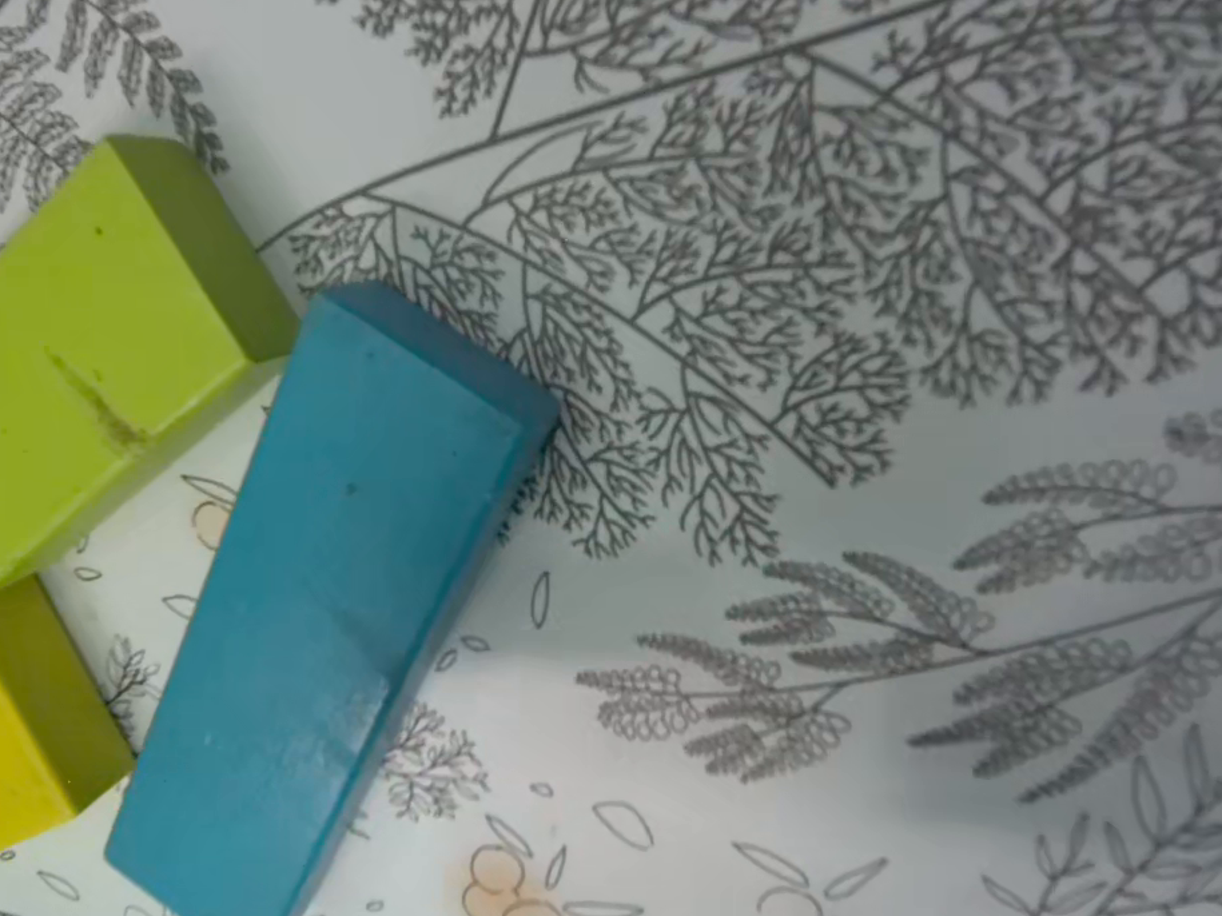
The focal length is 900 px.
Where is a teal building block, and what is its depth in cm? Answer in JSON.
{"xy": [408, 426], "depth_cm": 10.3}
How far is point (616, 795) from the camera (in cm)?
12.2
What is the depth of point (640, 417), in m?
0.109
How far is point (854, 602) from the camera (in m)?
0.107
